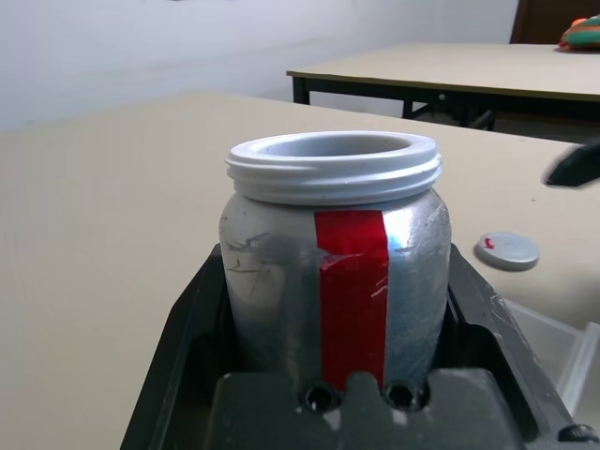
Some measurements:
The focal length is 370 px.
Operator: How far does the spot at pixel column 393, row 228 lie from the point of view of this shot?
Robot: 0.073 metres
Operator: Does the spot at pixel column 250, row 343 fall at a range of less than 0.04 metres from the camera?
Robot: no
Operator: I'd like the distance from the camera to the spot at pixel column 394, row 373.
Robot: 0.079 metres
Operator: Determine whether the spot at pixel column 422, row 162 is positioned at a distance of less than 0.05 metres from the camera.
Robot: no
Operator: Camera distance of the spot at pixel column 361, row 392?
Robot: 0.061 metres
Operator: how far away is the spot at pixel column 473, row 329 from the camera in this shot
Robot: 0.078 metres
